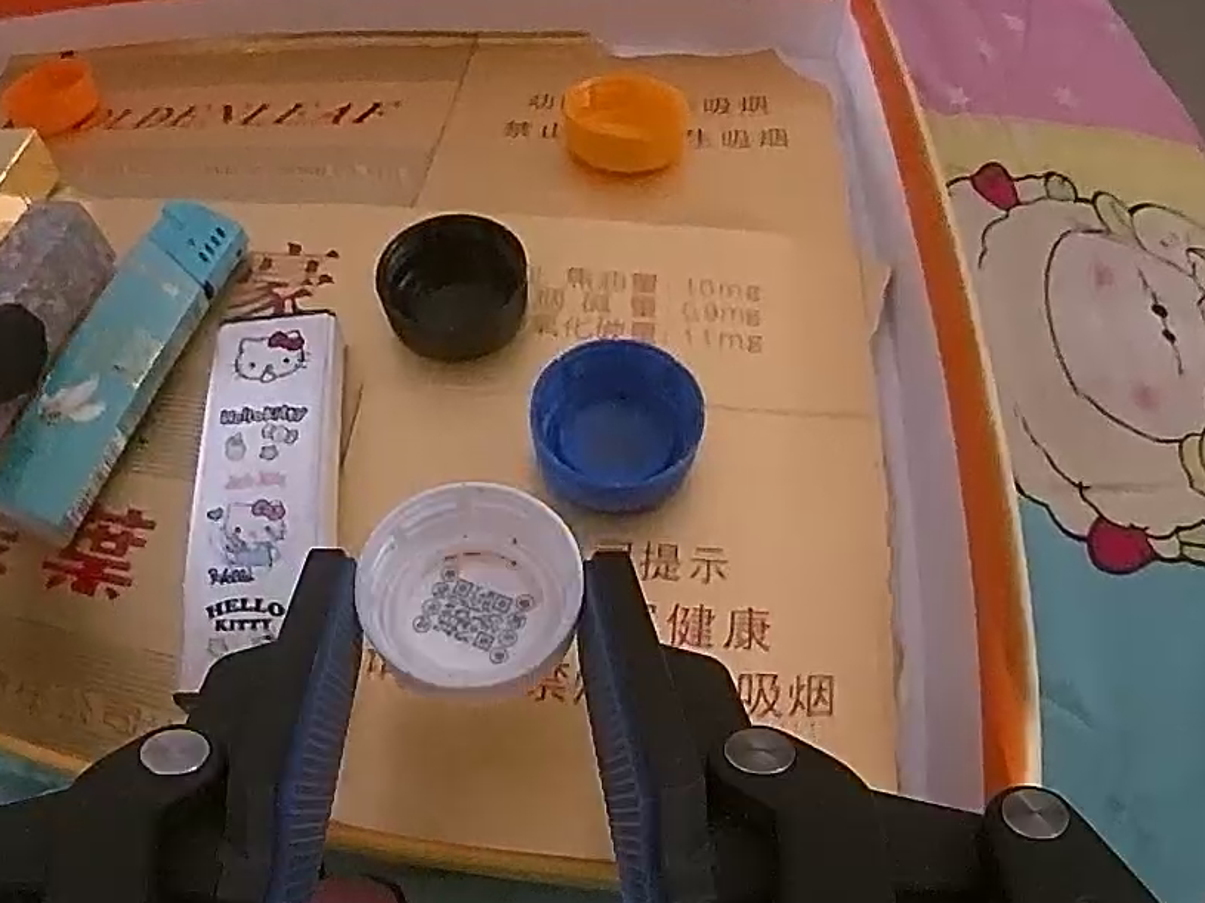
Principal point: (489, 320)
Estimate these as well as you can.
**Question:** Determine the 3D coordinates of the white cartoon-cat lighter in the camera frame, defined as x right, y down, z forward, and express them in cm.
**Answer:** (-3.8, 2.3, 15.7)

